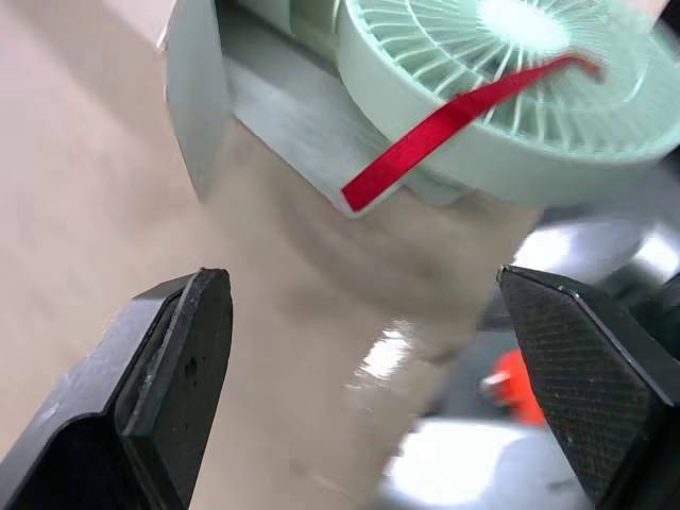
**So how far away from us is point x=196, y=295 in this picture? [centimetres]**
Depth: 7.6 cm.

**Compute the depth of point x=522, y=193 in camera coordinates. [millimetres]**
Approximately 138 mm.

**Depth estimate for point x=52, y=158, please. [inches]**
Looks like 6.9 in.

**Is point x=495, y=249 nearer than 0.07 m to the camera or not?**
no

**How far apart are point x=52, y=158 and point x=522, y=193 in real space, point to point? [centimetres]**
Just about 18.7 cm.

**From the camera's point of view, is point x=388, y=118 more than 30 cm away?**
no

